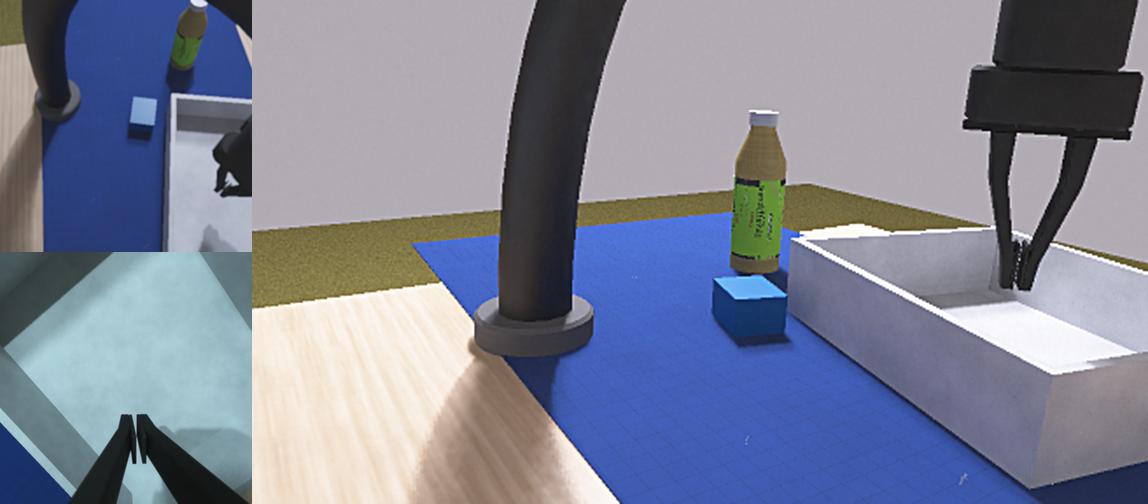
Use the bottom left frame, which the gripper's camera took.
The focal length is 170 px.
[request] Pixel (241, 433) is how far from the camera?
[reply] From the look of it, pixel (241, 433) is 174 millimeters from the camera.
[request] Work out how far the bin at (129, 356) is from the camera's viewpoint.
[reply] From where the picture was taken, the bin at (129, 356) is about 179 millimeters away.
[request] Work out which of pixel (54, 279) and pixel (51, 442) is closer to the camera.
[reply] Checking pixel (54, 279) against pixel (51, 442), the one with less depth is pixel (51, 442).
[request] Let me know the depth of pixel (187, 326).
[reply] Seen from the camera, pixel (187, 326) lies at a depth of 177 millimeters.
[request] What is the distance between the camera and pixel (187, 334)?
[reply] The distance between the lens and pixel (187, 334) is 178 millimeters.
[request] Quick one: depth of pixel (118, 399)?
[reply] Looking through the camera, pixel (118, 399) is about 185 millimeters away.
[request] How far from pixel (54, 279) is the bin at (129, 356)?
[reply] Going straight from the bin at (129, 356) to pixel (54, 279) covers 109 millimeters.
